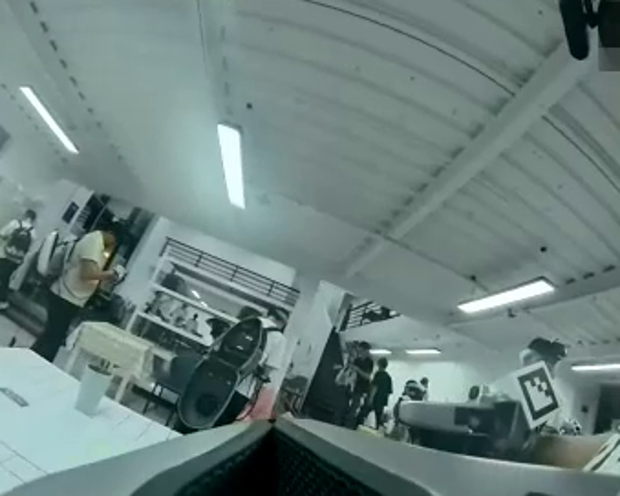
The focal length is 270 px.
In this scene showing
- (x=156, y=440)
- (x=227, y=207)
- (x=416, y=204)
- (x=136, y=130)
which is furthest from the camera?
(x=227, y=207)

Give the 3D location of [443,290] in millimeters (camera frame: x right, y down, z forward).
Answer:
(1973, 574, 3934)

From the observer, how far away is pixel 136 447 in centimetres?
47.7

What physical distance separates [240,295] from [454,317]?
354.2 cm

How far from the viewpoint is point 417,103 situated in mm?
1770

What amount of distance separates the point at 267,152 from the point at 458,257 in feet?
7.829

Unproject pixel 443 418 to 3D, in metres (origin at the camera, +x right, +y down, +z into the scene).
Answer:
(0.149, 0.175, 0.253)

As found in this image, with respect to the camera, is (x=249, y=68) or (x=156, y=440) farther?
(x=249, y=68)

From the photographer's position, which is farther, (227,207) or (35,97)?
(227,207)

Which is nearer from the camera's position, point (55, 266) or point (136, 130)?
point (55, 266)

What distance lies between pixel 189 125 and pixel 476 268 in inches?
140.41

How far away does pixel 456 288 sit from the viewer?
372.5 cm

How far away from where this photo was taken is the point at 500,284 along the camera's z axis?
319.4 cm

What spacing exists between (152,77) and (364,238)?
2904 mm

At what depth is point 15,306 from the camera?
2832mm

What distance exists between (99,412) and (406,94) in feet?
7.385

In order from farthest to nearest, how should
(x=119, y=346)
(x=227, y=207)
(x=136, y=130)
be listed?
(x=227, y=207)
(x=136, y=130)
(x=119, y=346)

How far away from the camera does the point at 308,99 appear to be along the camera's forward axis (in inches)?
79.53

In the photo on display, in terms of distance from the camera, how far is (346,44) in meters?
1.565

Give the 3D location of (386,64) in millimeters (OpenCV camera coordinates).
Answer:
(496, -1136, 1605)

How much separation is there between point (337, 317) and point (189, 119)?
4643 millimetres

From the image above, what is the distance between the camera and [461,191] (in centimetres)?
229.2

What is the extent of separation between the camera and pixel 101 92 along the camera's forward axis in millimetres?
2379
